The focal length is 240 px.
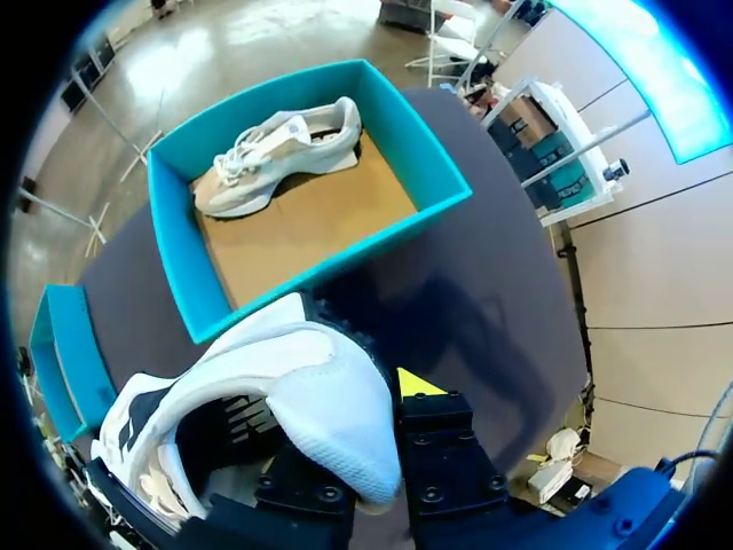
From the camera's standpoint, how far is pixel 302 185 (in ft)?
1.20

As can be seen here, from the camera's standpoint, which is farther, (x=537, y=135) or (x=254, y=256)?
(x=537, y=135)

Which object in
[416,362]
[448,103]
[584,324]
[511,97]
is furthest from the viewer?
[584,324]

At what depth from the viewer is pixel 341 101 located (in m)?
0.27

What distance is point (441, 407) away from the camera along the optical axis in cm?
8.1

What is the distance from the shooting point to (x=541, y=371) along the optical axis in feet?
1.50

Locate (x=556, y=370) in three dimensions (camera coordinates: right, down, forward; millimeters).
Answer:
(445, 228, 472)

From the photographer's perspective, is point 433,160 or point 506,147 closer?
point 433,160

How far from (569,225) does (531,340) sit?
162.3cm

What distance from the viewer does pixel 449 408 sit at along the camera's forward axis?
3.13 inches

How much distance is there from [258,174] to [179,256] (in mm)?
152

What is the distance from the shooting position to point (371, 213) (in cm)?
39.0

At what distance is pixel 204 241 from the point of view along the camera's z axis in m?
0.32

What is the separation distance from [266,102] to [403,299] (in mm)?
396

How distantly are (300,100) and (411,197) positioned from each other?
264mm

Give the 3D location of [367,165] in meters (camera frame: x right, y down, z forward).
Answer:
(-0.028, -0.208, 0.397)

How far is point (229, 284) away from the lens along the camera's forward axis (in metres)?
0.32

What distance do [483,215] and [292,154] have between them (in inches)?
14.70

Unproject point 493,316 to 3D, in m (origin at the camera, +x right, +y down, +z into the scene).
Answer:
(0.214, 0.068, 0.432)

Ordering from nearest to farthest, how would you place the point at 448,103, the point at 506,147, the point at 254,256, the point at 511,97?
the point at 254,256 < the point at 448,103 < the point at 511,97 < the point at 506,147

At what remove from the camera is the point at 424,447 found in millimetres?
65

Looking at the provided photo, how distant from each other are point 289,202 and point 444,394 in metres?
0.37

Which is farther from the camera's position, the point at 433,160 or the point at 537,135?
the point at 537,135
